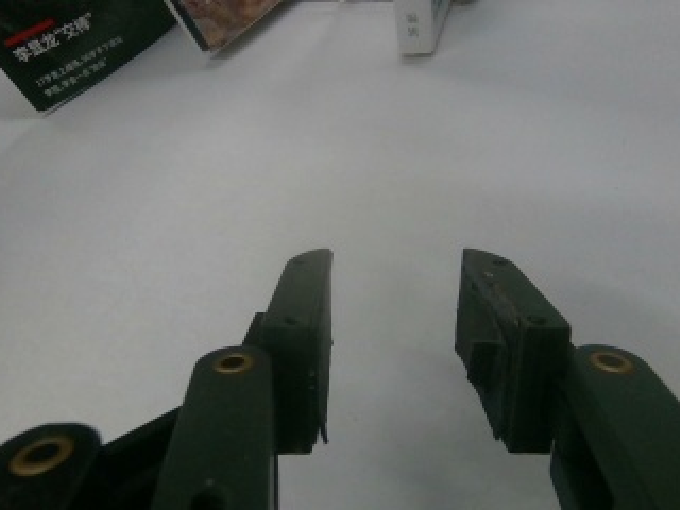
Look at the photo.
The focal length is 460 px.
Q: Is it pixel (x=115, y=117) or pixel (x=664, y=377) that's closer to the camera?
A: Pixel (x=664, y=377), it seems.
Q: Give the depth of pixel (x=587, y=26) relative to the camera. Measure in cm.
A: The depth is 20 centimeters.
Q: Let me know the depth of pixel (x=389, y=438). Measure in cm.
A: The camera is 12 centimeters from pixel (x=389, y=438).
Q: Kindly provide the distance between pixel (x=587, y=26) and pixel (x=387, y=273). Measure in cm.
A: I'd say 15 centimeters.
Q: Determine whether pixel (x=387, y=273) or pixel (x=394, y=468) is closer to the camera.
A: Looks like pixel (x=394, y=468).
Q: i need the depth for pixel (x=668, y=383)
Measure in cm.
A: 11 centimeters.
